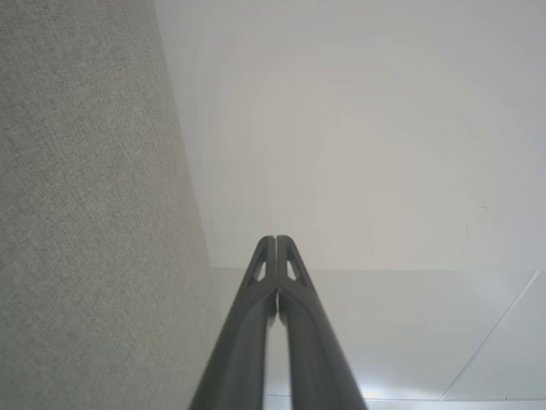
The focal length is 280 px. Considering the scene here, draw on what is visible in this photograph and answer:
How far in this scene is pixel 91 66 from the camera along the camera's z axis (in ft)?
0.593

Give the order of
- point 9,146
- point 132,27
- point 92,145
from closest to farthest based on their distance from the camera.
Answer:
point 9,146
point 92,145
point 132,27

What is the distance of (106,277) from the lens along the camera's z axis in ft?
0.658

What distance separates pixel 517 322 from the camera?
0.752m

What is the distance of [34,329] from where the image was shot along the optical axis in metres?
0.145

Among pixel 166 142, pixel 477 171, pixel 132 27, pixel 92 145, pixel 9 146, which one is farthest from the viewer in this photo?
pixel 477 171

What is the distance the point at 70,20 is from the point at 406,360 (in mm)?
1132

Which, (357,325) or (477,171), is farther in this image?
(357,325)

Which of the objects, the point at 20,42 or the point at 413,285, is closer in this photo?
the point at 20,42

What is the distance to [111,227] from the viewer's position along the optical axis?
8.09 inches

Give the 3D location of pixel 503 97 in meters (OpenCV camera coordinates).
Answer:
(0.380, -0.177, 0.433)

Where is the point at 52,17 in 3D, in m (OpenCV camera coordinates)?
(-0.123, -0.104, 0.147)

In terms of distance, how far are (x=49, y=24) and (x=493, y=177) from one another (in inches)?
26.66

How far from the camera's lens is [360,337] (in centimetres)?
86.9

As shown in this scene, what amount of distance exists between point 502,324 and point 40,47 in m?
1.079

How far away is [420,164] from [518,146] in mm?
173

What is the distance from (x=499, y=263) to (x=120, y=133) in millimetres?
811

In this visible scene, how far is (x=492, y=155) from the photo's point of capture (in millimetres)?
499

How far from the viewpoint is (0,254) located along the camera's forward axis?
12.6cm

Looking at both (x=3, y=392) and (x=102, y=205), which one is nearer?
(x=3, y=392)

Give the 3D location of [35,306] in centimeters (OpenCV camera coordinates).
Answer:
(-12.4, 5.3, 14.5)

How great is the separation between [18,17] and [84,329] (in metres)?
0.180

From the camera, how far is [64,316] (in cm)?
16.4
